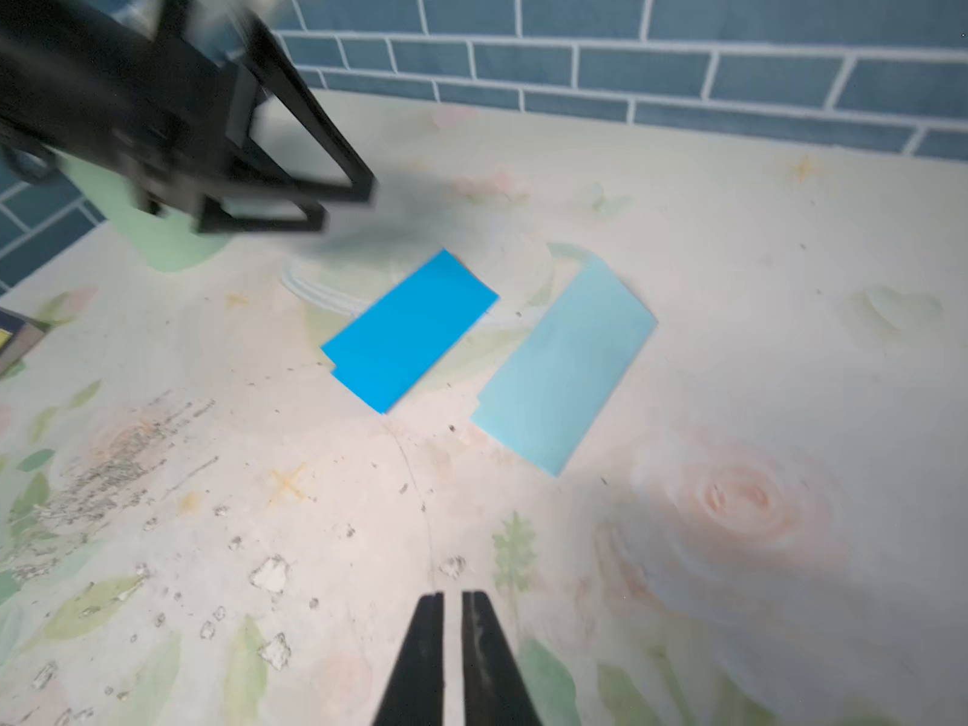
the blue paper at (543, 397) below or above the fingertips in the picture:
Above.
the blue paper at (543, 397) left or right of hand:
Right.
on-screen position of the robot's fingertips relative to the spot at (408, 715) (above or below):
Above.
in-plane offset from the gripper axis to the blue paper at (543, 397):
6 centimetres to the right, 3 centimetres down.
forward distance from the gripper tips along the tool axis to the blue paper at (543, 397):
15 centimetres.
